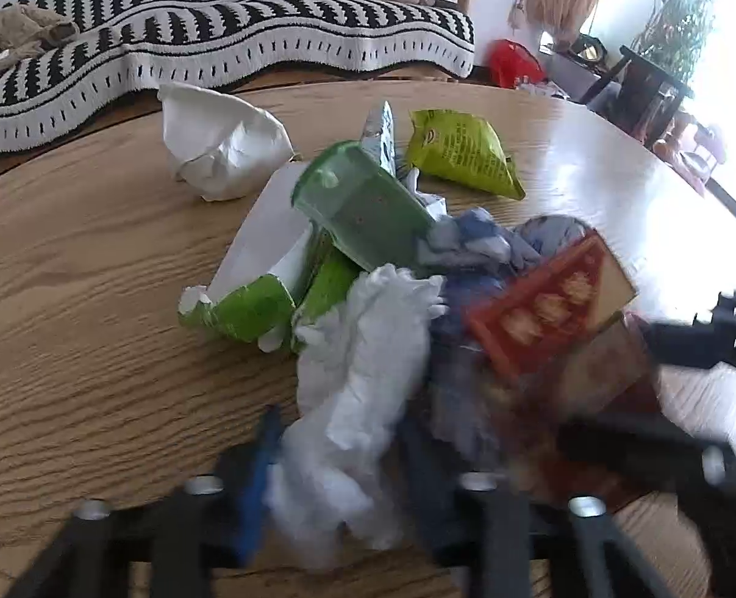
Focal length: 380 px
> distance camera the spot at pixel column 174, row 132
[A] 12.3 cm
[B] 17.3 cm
[B] 17.3 cm
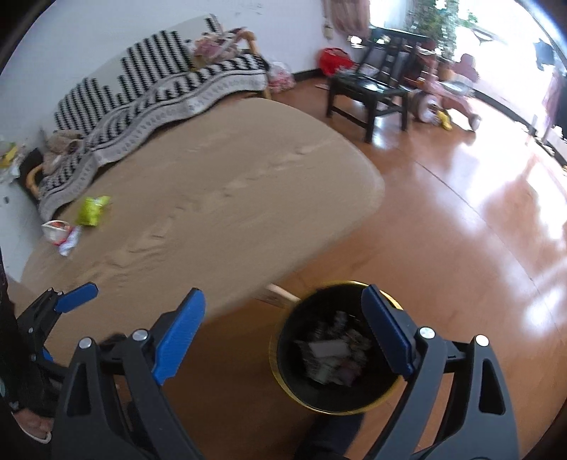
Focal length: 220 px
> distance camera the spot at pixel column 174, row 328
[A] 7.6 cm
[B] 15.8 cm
[A] 7.6 cm
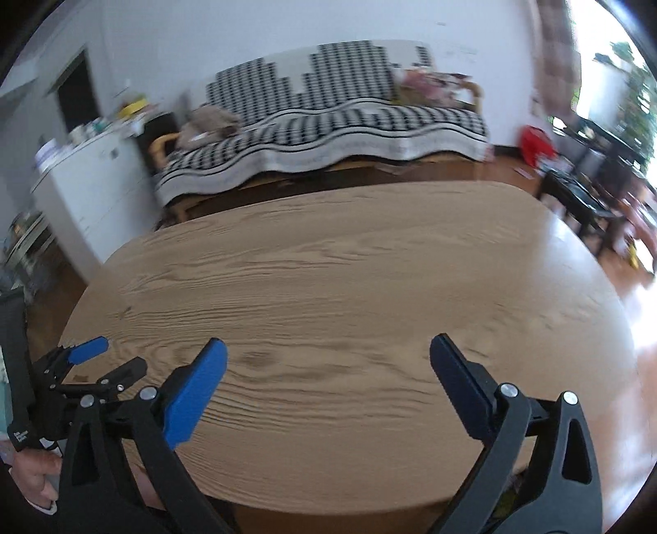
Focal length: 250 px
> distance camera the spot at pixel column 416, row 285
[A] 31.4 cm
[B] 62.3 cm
[A] 31.4 cm
